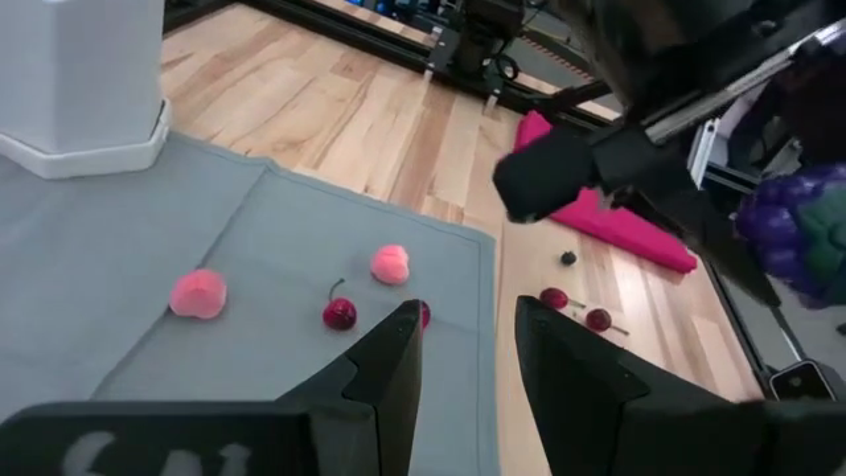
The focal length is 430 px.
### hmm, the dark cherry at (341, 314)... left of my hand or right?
left

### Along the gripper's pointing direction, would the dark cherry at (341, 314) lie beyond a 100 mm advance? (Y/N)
Y

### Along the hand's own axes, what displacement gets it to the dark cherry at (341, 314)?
left 71 mm, down 94 mm and forward 168 mm

